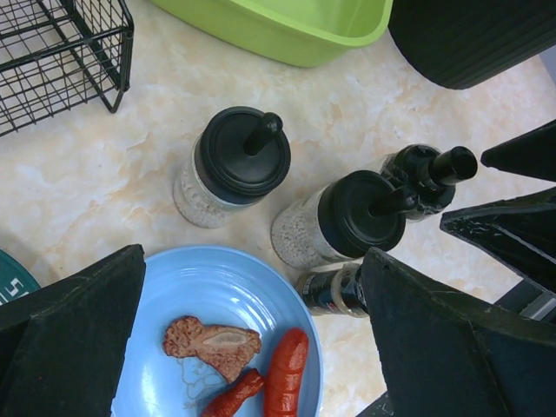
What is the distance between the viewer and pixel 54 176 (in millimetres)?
288

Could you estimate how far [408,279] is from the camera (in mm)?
109

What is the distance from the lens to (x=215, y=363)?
29.5cm

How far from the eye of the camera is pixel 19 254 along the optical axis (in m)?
0.266

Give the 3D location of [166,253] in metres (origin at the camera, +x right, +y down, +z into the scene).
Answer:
(-0.087, 0.035, 0.285)

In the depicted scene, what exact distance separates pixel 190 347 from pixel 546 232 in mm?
247

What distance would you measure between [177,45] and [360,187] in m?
0.234

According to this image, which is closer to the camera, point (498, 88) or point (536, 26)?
point (536, 26)

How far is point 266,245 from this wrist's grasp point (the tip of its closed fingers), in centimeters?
20.4

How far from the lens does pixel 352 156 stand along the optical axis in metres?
0.421

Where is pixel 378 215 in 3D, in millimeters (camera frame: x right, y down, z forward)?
(69, 5, 266)

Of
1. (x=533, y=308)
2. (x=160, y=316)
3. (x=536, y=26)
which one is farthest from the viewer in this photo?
(x=533, y=308)

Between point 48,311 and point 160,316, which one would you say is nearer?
point 48,311

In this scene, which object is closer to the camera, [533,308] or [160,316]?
[160,316]

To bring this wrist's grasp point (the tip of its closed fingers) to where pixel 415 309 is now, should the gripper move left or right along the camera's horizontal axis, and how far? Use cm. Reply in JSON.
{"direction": "right", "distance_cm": 4.8}

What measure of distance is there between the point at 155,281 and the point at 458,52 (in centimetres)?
42.4

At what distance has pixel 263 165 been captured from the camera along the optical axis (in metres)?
0.245

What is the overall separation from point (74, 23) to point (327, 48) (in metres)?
0.222

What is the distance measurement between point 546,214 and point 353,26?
302 mm

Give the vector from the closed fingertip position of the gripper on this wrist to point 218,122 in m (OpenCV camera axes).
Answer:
(-0.027, -0.075, 0.090)

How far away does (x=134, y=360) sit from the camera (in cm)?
27.7

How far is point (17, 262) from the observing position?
245 millimetres

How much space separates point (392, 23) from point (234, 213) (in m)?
0.363

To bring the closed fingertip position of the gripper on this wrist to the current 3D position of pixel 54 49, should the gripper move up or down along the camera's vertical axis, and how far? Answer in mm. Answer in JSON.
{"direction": "up", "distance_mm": 108}

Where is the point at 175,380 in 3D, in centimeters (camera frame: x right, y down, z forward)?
(-8.0, 13.5, 28.8)

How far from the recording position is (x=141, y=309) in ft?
0.934

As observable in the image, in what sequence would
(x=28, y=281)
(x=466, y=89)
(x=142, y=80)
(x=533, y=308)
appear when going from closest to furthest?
1. (x=28, y=281)
2. (x=142, y=80)
3. (x=533, y=308)
4. (x=466, y=89)
